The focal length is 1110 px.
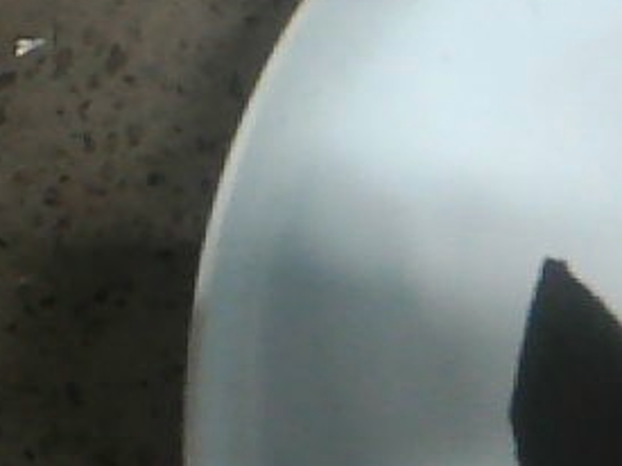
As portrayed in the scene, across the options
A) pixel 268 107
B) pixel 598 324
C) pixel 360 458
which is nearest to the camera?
pixel 598 324

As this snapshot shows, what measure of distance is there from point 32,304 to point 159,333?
0.69 inches

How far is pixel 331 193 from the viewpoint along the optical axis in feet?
0.516

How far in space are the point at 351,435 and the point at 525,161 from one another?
0.049 meters

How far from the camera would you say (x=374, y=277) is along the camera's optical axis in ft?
0.532

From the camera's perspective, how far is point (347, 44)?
150 mm

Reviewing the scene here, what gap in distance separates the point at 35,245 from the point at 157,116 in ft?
0.080

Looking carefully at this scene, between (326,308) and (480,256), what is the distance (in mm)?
25

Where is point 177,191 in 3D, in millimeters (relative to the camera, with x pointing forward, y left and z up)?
(154, 19, 6)

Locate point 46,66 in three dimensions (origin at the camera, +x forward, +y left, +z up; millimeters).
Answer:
(149, 36, 23)

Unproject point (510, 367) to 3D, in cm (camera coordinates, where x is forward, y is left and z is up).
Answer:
(16.8, -2.9, -1.9)

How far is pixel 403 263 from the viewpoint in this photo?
16.4 centimetres

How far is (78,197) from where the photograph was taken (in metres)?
0.149

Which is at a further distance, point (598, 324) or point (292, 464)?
point (292, 464)

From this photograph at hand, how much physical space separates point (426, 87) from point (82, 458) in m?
0.072

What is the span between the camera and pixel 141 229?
0.499ft

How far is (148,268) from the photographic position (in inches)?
5.99

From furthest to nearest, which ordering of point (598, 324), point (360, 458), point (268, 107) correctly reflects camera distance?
point (360, 458)
point (268, 107)
point (598, 324)

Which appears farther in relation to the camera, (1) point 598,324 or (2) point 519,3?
(2) point 519,3

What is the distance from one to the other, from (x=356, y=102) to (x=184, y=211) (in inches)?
1.13

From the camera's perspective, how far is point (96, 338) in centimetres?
15.0

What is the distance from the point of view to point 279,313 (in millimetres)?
150

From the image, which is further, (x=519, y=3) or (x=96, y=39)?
(x=519, y=3)
